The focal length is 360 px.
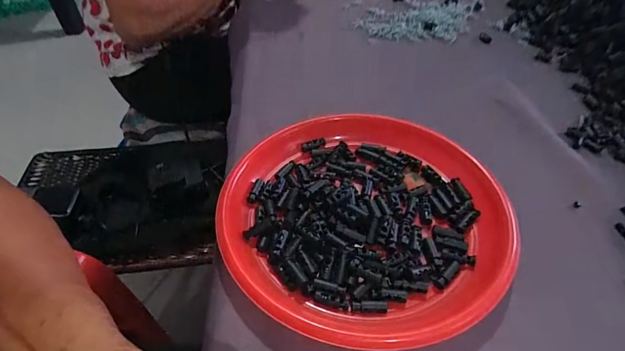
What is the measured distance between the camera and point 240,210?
0.31 m

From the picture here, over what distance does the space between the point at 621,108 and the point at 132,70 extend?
0.71 meters

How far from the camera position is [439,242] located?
0.29 meters

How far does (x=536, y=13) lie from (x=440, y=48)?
0.456 ft

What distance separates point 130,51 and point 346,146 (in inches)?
19.10

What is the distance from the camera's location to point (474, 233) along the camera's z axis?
29.5 cm

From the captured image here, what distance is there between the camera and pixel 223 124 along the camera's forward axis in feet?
2.37

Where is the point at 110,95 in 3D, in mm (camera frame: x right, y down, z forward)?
(-947, -374, 1676)

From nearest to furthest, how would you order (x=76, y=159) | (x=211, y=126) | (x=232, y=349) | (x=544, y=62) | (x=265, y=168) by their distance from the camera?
(x=232, y=349), (x=265, y=168), (x=544, y=62), (x=76, y=159), (x=211, y=126)

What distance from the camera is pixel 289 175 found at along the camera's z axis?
33.8cm

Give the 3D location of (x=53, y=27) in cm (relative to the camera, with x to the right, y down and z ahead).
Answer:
(-113.5, -64.7, 156.8)

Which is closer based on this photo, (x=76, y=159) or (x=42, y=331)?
(x=42, y=331)

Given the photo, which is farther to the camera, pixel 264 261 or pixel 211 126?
pixel 211 126

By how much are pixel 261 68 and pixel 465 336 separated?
467mm

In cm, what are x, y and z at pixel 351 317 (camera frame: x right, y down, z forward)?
(2.7, 10.0, 25.2)

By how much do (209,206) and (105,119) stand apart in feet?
5.17

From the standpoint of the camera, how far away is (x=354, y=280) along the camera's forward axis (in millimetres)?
262

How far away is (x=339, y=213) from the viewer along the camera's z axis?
295mm

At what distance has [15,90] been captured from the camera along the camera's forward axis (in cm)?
166.5

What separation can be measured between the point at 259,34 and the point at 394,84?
244 millimetres

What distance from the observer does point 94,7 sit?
1.966 ft

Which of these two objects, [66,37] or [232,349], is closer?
[232,349]

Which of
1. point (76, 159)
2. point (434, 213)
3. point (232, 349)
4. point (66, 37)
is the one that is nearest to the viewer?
point (232, 349)
